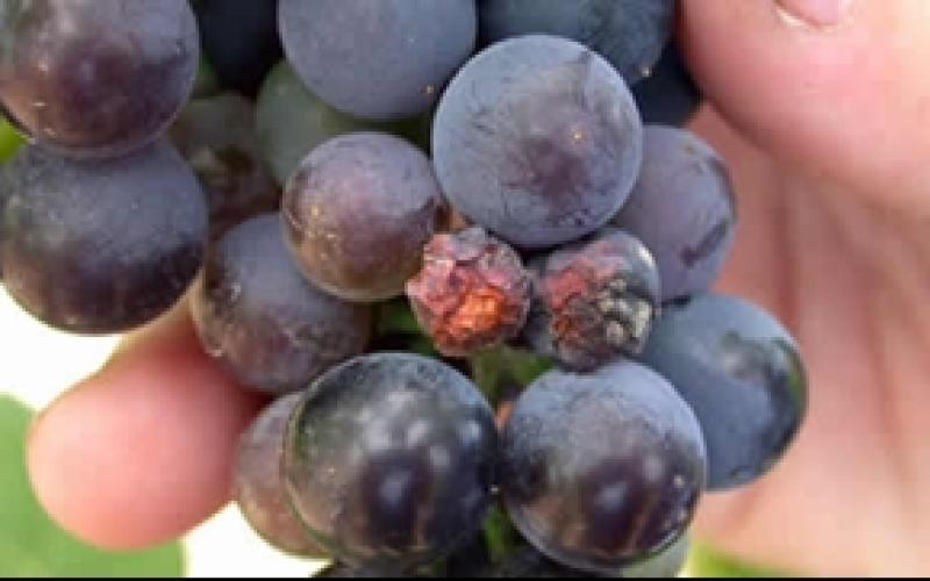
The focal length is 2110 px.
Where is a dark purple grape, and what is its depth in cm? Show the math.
Location: (392, 460)
Edge pixels: (366, 567), (417, 356)
Span in pixels = sqrt((417 - 366)^2 + (567 - 356)^2) = 217 px
Physical span ≈ 1.6 cm
Depth = focal length * physical span / span in pixels = 2110 * 1.6 / 217 = 15.6 cm
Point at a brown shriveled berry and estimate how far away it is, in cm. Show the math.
Location: (594, 301)
Edge pixels: (545, 354), (643, 245)
Span in pixels = sqrt((643 - 545)^2 + (354 - 245)^2) = 147 px
Physical span ≈ 1.1 cm
Depth = focal length * physical span / span in pixels = 2110 * 1.1 / 147 = 15.8 cm
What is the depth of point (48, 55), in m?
0.154
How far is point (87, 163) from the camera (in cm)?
16.7
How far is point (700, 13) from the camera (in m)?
0.180
